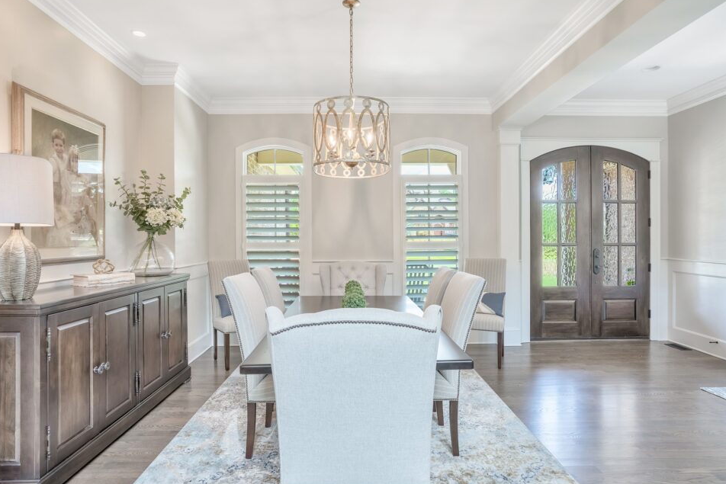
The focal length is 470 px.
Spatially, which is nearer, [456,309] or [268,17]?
[456,309]

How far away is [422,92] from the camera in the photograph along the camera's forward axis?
198 inches

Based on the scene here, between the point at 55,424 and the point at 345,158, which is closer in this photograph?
the point at 55,424

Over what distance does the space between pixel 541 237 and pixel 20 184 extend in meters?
4.94

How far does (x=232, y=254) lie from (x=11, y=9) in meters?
3.09

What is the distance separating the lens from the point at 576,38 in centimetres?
340

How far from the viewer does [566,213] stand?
5455mm

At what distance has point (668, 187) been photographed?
5437mm

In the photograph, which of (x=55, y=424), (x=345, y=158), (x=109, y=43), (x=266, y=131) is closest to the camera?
(x=55, y=424)

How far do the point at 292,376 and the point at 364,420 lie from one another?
306 millimetres

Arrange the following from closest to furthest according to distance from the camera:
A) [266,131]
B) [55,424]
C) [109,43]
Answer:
[55,424] < [109,43] < [266,131]

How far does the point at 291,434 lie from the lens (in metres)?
1.71

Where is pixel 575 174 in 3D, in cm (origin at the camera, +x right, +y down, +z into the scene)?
(249, -79, 546)

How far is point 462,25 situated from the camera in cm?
342

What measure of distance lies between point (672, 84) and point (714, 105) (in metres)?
0.50

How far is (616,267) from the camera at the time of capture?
18.0ft

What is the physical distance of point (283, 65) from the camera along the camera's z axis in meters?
4.22

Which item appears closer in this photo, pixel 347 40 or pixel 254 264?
pixel 347 40

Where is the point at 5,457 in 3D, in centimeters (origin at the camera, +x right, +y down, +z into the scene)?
(-163, 99, 213)

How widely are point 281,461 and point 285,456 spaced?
1.4 inches

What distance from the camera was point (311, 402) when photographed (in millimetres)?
1664

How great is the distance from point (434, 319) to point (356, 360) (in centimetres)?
30

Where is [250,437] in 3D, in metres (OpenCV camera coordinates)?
(-0.61, 1.07, 2.54)
